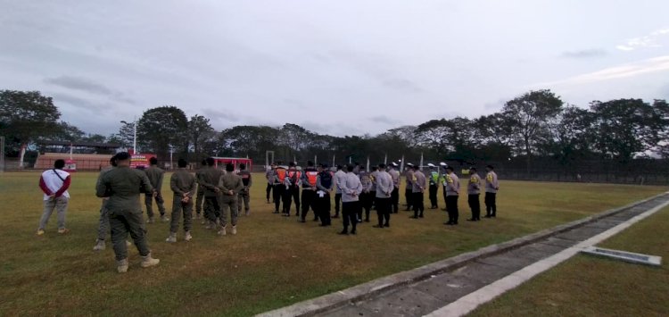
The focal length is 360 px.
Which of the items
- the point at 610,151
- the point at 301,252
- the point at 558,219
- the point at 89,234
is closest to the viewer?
the point at 301,252

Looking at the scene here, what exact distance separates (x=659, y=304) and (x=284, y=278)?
4826 millimetres

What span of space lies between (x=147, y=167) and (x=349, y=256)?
20.7 feet

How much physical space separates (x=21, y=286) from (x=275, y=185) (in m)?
8.15

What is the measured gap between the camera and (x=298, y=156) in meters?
77.1

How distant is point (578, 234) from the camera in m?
9.30

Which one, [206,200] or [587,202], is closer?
[206,200]

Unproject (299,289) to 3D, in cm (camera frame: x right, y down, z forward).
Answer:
(-46, 172, 468)

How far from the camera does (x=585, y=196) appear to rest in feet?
71.7

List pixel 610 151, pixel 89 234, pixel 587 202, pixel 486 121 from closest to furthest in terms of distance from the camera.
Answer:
pixel 89 234, pixel 587 202, pixel 610 151, pixel 486 121

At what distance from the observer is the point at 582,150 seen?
181ft

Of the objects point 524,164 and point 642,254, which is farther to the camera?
point 524,164

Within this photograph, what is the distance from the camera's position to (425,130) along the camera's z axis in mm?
72375

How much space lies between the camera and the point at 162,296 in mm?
4340

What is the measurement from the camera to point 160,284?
479 cm

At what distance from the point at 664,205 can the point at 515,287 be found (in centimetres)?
1685

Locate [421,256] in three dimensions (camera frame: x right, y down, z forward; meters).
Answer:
(1.60, 1.81, 6.57)

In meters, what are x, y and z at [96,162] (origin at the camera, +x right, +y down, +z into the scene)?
(-42.08, 0.79, 63.22)

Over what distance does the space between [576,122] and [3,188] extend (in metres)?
67.1

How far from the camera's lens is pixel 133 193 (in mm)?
5566

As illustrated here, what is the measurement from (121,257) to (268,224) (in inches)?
181

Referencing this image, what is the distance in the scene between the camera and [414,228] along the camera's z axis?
378 inches

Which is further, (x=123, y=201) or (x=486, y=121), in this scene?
(x=486, y=121)
